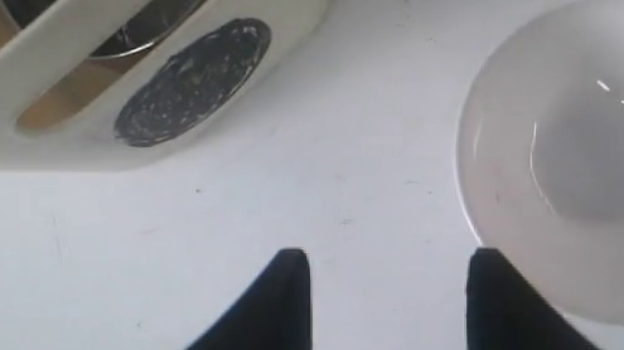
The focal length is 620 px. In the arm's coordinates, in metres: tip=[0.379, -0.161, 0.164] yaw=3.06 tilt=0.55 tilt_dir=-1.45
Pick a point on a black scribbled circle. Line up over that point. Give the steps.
Black scribbled circle: pixel (201, 77)
Spot straight below the gripper: (425, 264)
Offset right in the picture ≈ -0.076 m
Offset up in the picture ≈ 0.067 m
Picture right, in the arm's axes = (cos(yaw), sin(yaw)) = (cos(3.06), sin(3.06)) = (-0.997, 0.082)
Picture up, in the arm's axes = (-sin(yaw), cos(yaw)) = (-0.082, -0.997)
Move = offset right * picture right + offset up * picture up = -0.076 * (-0.997, 0.082) + 0.067 * (-0.082, -0.997) = (0.070, -0.073) m
Goal = tip + move = (0.379, -0.161) + (0.070, -0.073) = (0.449, -0.234) m
Distance to move = sqrt(0.070^2 + (-0.073)^2) = 0.101 m
Lined up before the move (within 0.02 m)? 0.101 >= 0.02, so no
